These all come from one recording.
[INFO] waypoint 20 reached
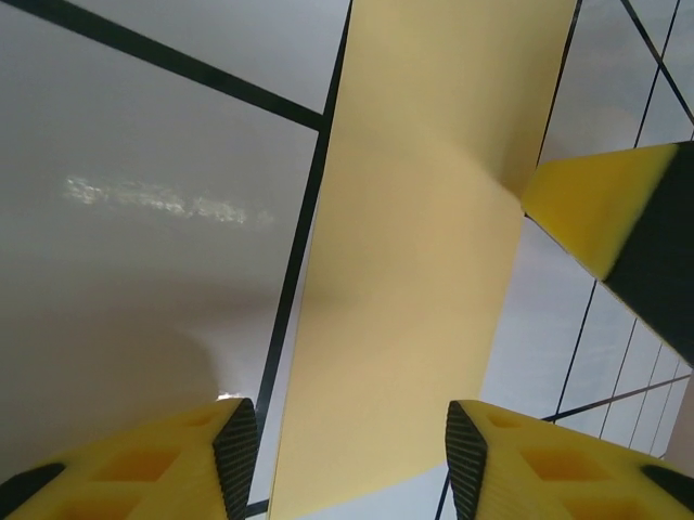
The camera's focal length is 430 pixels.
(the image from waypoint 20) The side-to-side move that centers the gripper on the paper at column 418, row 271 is 2.1 cm right.
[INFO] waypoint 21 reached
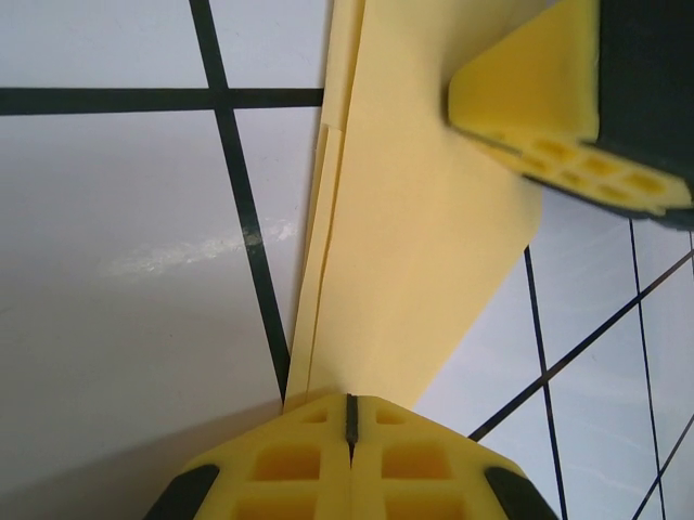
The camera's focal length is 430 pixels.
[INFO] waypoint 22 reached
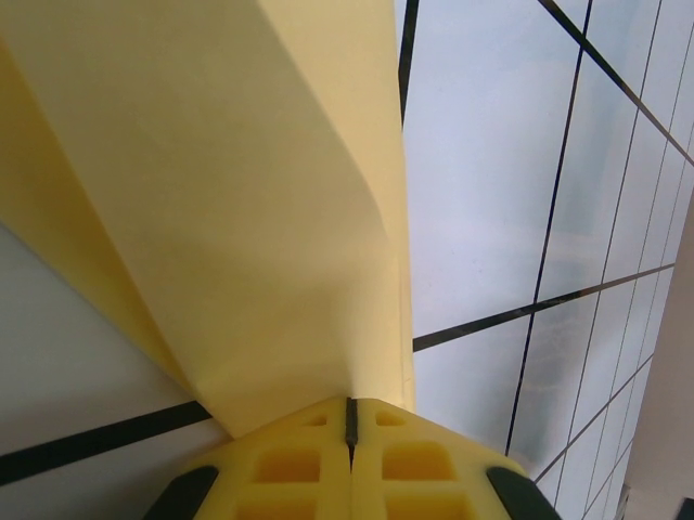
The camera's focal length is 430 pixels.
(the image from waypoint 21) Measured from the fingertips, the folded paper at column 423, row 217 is 5.5 cm away.
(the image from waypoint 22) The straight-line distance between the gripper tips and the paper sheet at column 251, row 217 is 5.1 cm.
